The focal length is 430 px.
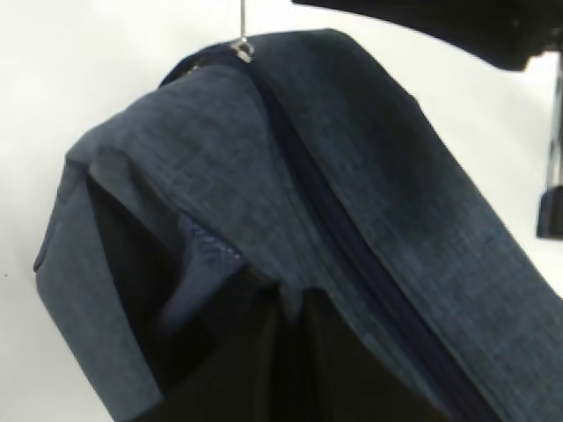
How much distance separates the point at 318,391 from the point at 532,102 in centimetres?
42.2

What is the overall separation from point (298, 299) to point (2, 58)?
33.0cm

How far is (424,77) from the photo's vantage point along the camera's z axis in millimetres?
393

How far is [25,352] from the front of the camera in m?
0.255

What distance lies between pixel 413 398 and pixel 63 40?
364 millimetres

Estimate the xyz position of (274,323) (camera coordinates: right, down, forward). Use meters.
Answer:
(-0.001, 0.028, 0.095)

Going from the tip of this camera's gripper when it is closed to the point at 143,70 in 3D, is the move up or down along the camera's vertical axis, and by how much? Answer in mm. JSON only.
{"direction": "up", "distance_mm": 134}

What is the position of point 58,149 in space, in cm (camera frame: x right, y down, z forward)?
(-15.5, -3.3, 30.5)

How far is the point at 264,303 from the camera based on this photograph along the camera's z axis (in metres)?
0.107

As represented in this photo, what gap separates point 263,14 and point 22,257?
0.271 m

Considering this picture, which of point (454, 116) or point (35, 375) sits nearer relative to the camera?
point (35, 375)

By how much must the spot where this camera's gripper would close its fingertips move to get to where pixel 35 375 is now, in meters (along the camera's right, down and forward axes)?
(-0.144, 0.068, 0.132)

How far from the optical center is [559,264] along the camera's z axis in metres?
0.345

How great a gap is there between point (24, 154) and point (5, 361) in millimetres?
134

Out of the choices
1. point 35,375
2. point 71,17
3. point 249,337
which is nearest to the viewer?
point 249,337

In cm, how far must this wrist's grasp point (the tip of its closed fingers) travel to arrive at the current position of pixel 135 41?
30.5

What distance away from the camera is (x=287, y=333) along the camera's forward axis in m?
0.097

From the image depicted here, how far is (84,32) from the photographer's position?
34.5 cm

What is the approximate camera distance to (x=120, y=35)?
35.0cm

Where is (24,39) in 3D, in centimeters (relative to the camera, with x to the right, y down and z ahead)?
(-19.6, -12.0, 33.3)

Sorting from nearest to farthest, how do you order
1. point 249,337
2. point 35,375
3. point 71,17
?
point 249,337 → point 35,375 → point 71,17

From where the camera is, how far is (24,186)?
291 millimetres

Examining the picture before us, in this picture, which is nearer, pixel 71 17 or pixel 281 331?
pixel 281 331

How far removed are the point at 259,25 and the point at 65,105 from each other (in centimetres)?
17.1

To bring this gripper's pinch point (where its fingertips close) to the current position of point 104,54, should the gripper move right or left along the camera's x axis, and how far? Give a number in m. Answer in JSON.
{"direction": "left", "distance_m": 0.141}

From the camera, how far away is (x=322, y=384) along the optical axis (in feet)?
0.234

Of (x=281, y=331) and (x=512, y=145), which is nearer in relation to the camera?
(x=281, y=331)
